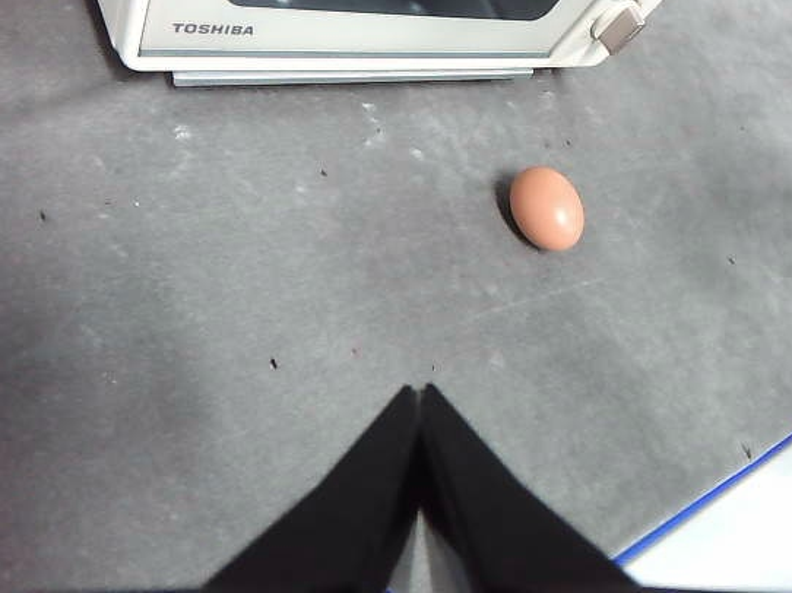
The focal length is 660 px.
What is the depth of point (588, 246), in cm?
47.3
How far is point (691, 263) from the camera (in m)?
0.520
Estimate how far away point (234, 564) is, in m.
0.072
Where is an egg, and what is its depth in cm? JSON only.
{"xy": [547, 209], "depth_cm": 42.9}
